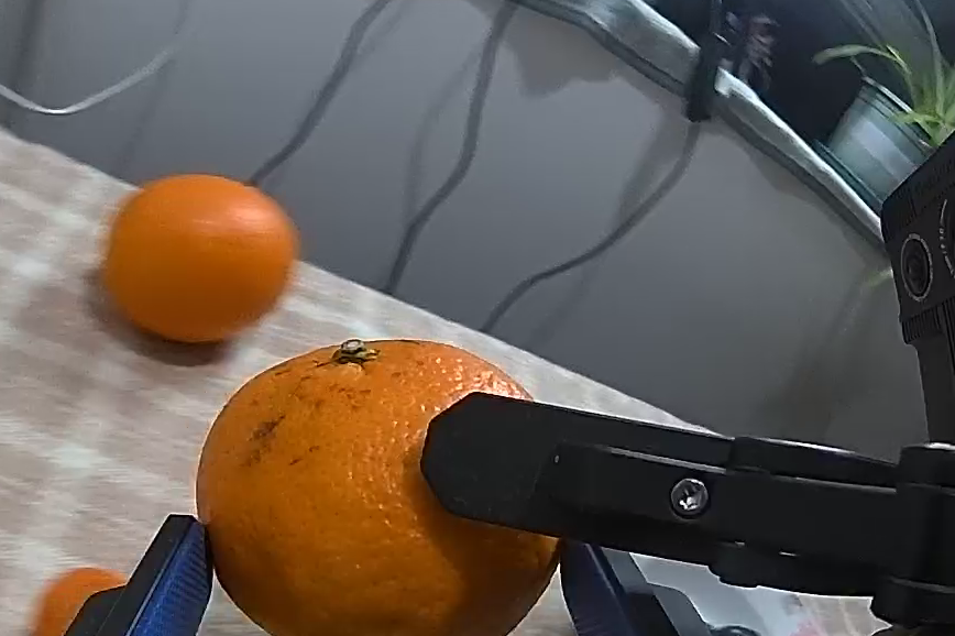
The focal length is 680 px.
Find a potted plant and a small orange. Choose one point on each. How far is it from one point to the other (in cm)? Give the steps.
Potted plant: pixel (886, 132), depth ≈ 53.8 cm
Small orange: pixel (201, 251), depth ≈ 22.6 cm
Offset in the image plane ≈ 61.2 cm
Depth offset = 53.8 - 22.6 = 31.2 cm
Straight-line distance = √(offset in the image plane² + depth offset²) = √(61.2² + 31.2²) = 68.7 cm
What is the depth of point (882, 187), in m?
0.553
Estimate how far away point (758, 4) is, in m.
0.470
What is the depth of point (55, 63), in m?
0.425
